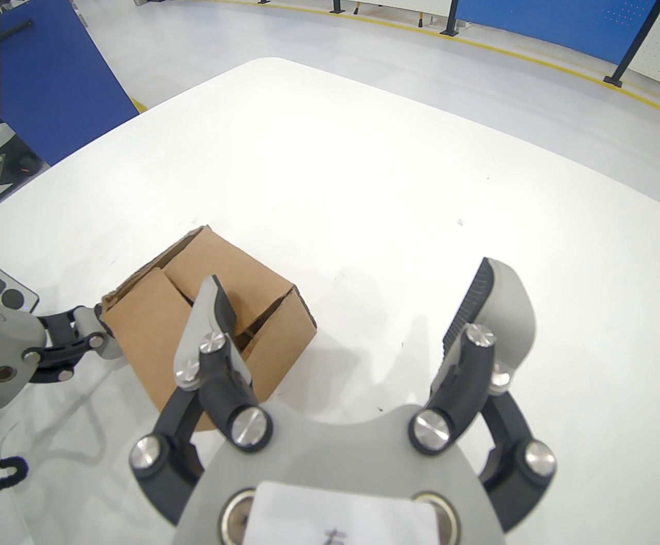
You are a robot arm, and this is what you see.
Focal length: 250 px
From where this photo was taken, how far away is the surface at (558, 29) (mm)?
About 1837mm

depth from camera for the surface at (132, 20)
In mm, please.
About 3498mm

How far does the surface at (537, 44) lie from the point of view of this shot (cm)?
About 212.5cm

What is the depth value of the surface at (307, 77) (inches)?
About 17.1in

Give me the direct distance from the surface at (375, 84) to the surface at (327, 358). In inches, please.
About 88.1in

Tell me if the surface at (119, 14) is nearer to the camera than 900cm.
Yes

